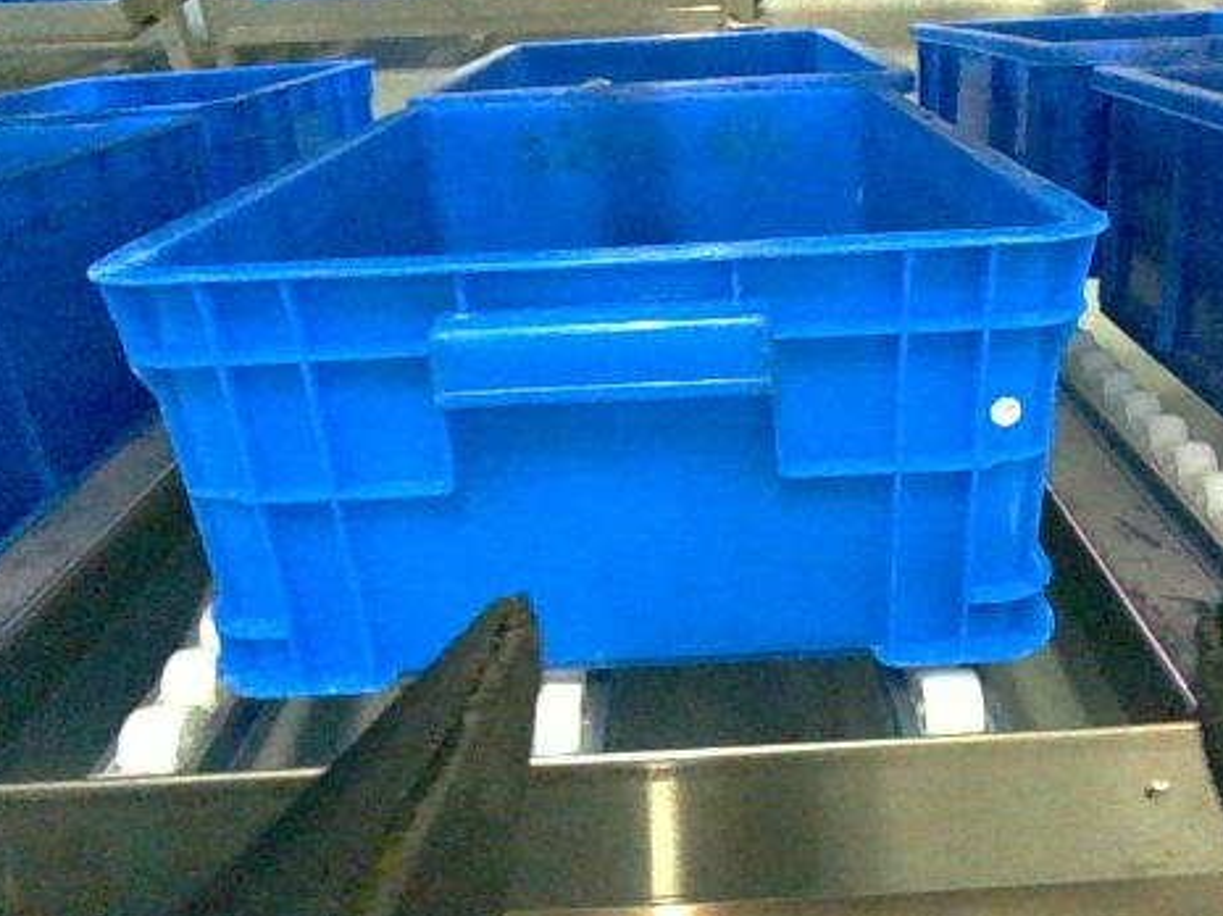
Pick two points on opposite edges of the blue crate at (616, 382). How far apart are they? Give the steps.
Actual size ≈ 29.0 cm
Edges: (162, 403), (1055, 363)
Size in pixels = √((1055 - 162)² + (403 - 363)²) = 894 px
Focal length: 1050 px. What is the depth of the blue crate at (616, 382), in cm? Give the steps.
Depth = focal length · actual size / size in pixels = 1050 · 29.0 / 894 = 34.1 cm
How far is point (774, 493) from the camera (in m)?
0.357
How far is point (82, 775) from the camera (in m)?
0.403
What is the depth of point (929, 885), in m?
0.352
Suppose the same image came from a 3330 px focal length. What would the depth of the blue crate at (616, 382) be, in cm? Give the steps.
Depth = focal length · actual size / size in pixels = 3330 · 29.0 / 894 = 108.0 cm
